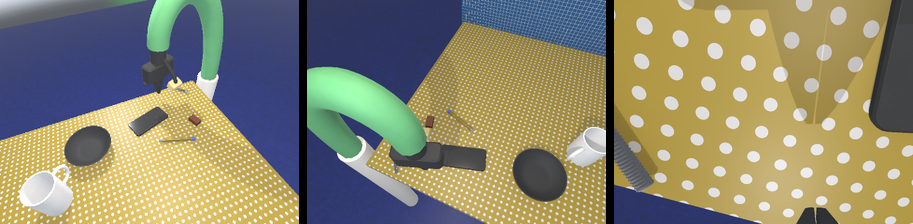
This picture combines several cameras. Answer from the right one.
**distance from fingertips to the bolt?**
Approximately 4 in

